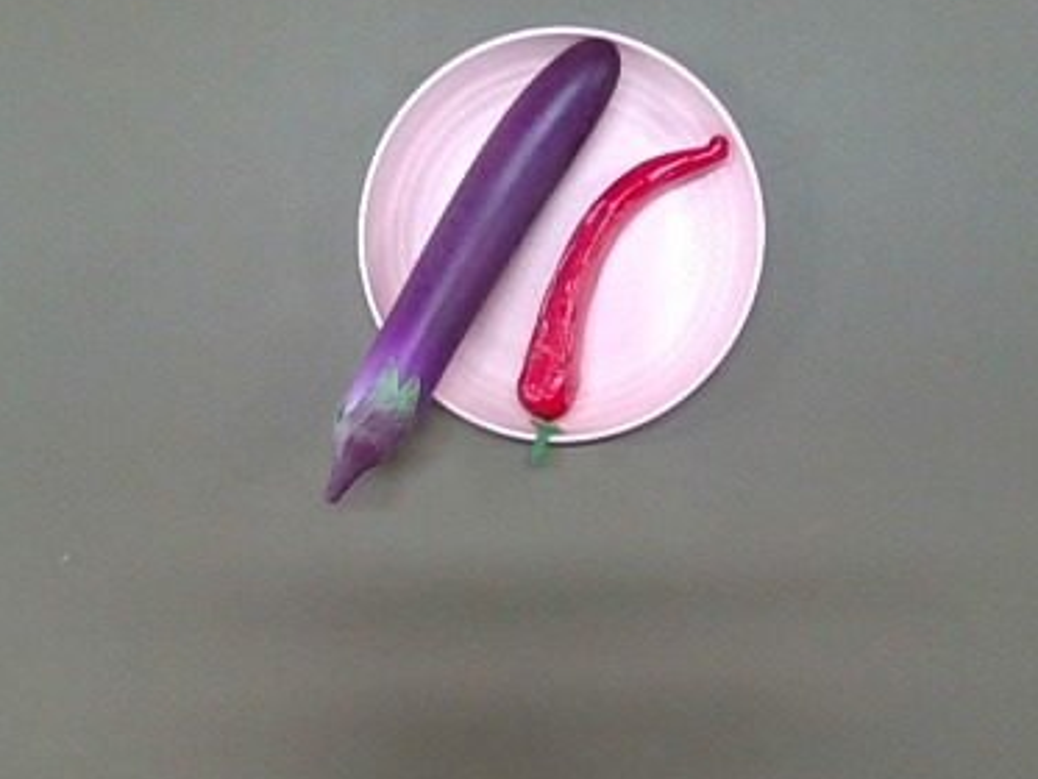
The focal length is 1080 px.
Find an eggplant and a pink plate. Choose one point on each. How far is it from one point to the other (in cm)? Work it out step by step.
Eggplant: at (546, 126), depth ≈ 49.8 cm
Pink plate: at (683, 268), depth ≈ 52.9 cm
Gap across the image ≈ 9.0 cm
Depth gap = 52.9 − 49.8 = 3.1 cm
Total distance = √(gap across the image² + depth gap²) = √(9.0² + 3.1²) = 9.5 cm
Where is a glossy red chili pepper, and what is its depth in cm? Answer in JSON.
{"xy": [552, 363], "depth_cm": 52.0}
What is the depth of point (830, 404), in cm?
54.4
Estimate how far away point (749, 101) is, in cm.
52.3
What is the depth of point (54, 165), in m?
0.548
